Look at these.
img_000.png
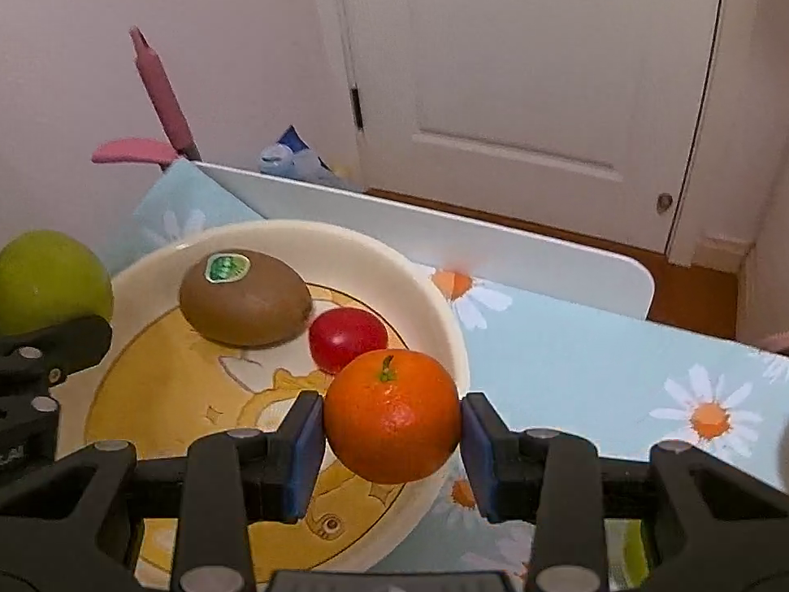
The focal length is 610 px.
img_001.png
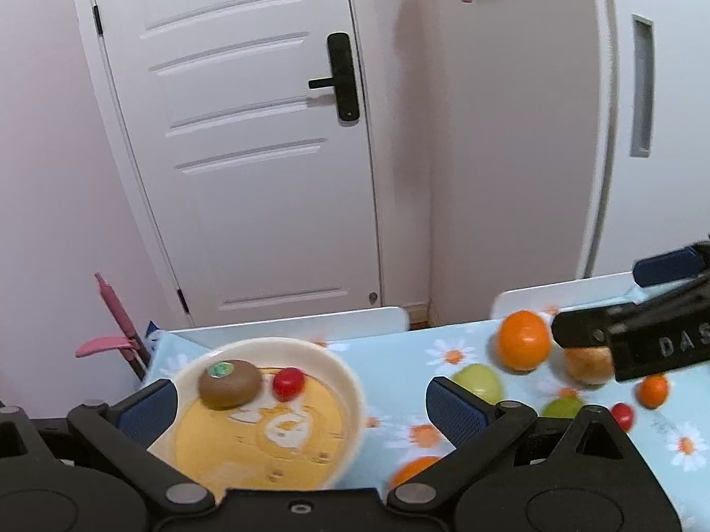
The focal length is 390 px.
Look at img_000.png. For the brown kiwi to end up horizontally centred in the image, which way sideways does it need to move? right
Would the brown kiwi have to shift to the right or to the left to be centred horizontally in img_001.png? right
